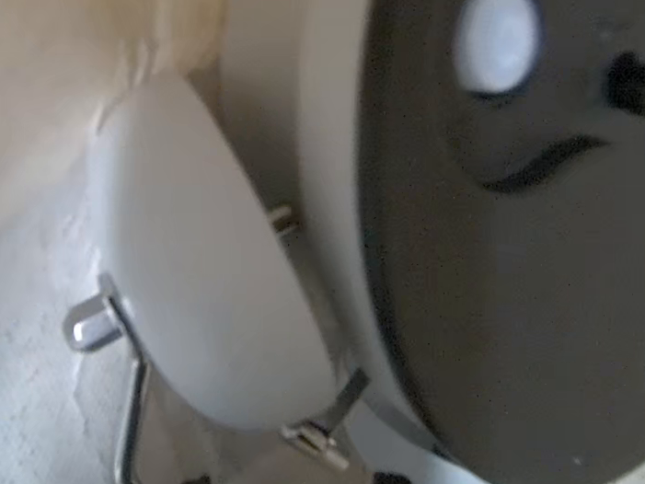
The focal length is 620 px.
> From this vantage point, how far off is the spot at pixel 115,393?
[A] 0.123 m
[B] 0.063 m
A
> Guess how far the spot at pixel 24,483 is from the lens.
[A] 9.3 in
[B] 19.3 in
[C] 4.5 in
C
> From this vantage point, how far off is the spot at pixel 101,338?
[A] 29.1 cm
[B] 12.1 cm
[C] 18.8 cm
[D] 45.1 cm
B
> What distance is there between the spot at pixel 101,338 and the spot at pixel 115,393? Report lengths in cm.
1.0 cm.
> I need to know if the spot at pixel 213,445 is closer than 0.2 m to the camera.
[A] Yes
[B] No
A
